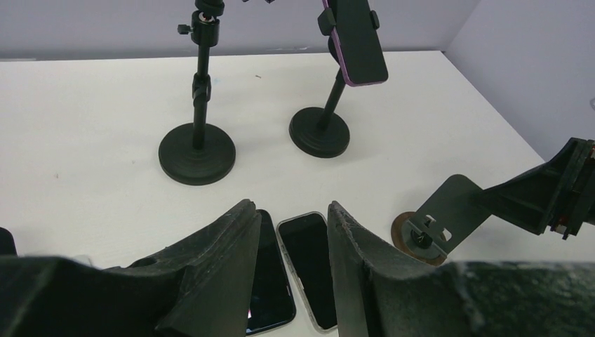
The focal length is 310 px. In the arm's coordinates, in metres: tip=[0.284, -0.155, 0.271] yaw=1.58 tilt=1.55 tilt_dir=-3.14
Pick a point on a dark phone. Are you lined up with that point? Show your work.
Dark phone: pixel (353, 34)
Going straight down, the gripper lands at: (246, 320)
Error right in the picture ≈ 0.079 m
Error up in the picture ≈ 0.290 m
Picture right, in the arm's axes = (cos(yaw), sin(yaw)) = (cos(1.58), sin(1.58)) = (-0.009, 1.000)
Picture up, in the arm's axes = (-sin(yaw), cos(yaw)) = (-1.000, -0.009)
Move = error right * picture right + error up * picture up = 0.079 * (-0.009, 1.000) + 0.290 * (-1.000, -0.009) = (-0.291, 0.076) m
New position = tip + move = (0.284, -0.155) + (-0.291, 0.076) = (-0.007, -0.079) m
Length of the move = sqrt((-0.291)^2 + 0.076^2) = 0.301 m
Lined up (within 0.02 m)? 0.301 >= 0.02, so no
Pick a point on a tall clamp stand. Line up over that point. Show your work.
Tall clamp stand: pixel (197, 147)
Going straight down, the gripper lands at: (246, 320)
Error right in the picture ≈ -0.101 m
Error up in the picture ≈ 0.221 m
Picture right, in the arm's axes = (cos(yaw), sin(yaw)) = (cos(1.58), sin(1.58)) = (-0.009, 1.000)
Picture up, in the arm's axes = (-sin(yaw), cos(yaw)) = (-1.000, -0.009)
Move = error right * picture right + error up * picture up = -0.101 * (-0.009, 1.000) + 0.221 * (-1.000, -0.009) = (-0.220, -0.103) m
New position = tip + move = (0.284, -0.155) + (-0.220, -0.103) = (0.064, -0.258) m
Length of the move = sqrt((-0.220)^2 + (-0.103)^2) = 0.243 m
Lined up before moving (within 0.02 m)? 0.243 >= 0.02, so no
